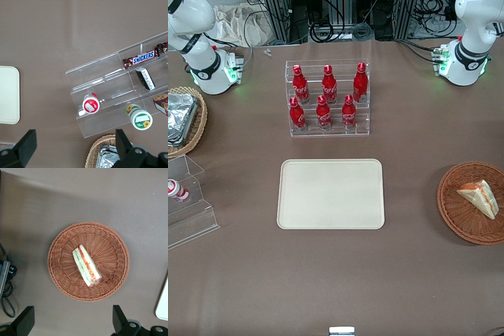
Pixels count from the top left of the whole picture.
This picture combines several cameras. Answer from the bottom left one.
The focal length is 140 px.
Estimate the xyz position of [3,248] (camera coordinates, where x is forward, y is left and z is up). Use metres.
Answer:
(0.553, 0.316, 0.013)

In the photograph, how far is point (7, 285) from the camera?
57.0 cm

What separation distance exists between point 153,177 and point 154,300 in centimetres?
48.5

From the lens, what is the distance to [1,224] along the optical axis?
54.1 cm

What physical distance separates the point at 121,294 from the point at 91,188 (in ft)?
1.439

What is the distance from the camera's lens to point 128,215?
19.88 inches

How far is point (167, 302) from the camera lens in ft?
1.795

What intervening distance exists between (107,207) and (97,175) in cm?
12.0

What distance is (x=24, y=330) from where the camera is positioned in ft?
0.398

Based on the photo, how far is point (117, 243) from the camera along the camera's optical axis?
1.570 feet

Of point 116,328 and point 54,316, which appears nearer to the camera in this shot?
point 116,328

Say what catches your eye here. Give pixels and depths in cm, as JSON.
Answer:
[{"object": "round reddish-brown woven wicker basket", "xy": [66, 287], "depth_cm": 52.3}]

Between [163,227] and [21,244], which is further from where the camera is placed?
[21,244]

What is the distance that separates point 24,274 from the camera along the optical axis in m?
0.566

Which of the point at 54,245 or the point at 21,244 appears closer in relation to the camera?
the point at 54,245

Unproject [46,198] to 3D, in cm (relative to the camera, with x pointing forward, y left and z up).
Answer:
(51.6, 13.7, 19.8)

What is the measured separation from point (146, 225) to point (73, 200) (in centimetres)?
29.2

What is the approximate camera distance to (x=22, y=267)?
0.562 metres
